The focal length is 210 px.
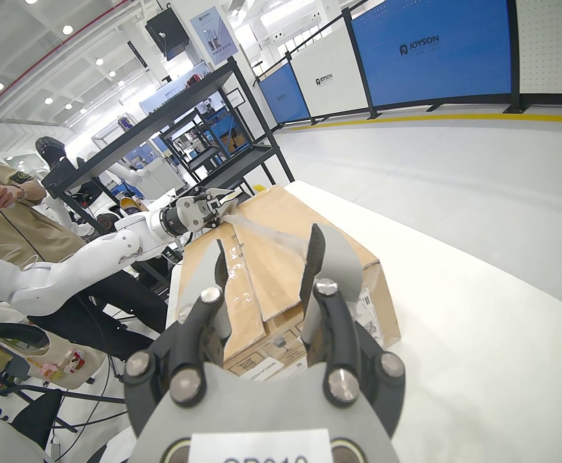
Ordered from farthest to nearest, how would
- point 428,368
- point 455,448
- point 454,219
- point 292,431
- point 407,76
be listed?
point 407,76, point 454,219, point 428,368, point 455,448, point 292,431

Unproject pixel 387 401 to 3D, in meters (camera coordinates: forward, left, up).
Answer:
(0.057, -0.031, -0.048)

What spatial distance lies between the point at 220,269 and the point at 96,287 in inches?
41.52

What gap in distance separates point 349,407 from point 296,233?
224mm

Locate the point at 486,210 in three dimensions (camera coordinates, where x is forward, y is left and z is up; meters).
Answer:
(0.966, -1.025, 0.099)

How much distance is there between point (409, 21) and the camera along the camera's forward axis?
1.45 meters

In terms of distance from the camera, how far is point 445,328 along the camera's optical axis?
0.811 feet

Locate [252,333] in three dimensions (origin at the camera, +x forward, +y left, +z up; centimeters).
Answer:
(19.7, 2.3, -9.8)

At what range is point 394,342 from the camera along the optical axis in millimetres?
267

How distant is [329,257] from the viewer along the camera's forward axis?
0.09m

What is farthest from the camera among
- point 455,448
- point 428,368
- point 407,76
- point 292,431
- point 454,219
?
point 407,76

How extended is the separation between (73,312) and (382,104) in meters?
2.81

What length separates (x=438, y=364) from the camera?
0.745 feet

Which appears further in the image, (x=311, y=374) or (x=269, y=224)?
(x=269, y=224)

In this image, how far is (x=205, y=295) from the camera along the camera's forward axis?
3.21 inches

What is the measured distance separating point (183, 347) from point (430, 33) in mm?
2331

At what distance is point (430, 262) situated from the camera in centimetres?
31.6

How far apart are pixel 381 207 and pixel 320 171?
2.983 feet

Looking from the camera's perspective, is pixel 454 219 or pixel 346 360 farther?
pixel 454 219

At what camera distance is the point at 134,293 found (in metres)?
0.94

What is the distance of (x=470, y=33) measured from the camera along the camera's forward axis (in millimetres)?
1213

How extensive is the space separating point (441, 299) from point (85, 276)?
2.105ft
